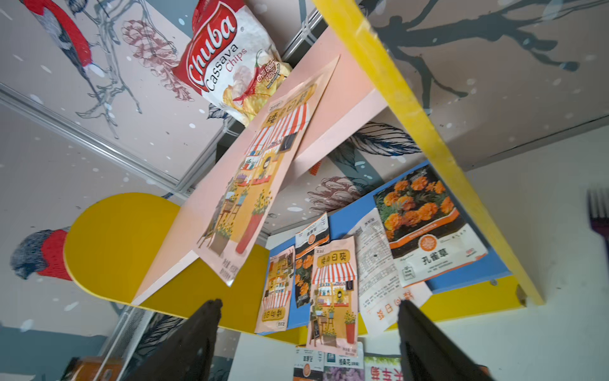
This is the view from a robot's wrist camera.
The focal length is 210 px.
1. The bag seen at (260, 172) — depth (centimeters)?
About 17.1 centimeters.
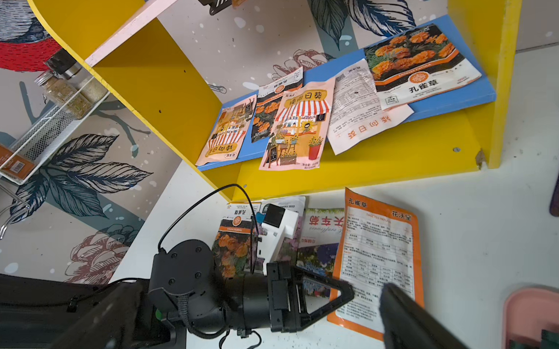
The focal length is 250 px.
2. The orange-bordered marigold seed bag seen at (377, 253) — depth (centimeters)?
About 39.3 centimeters.
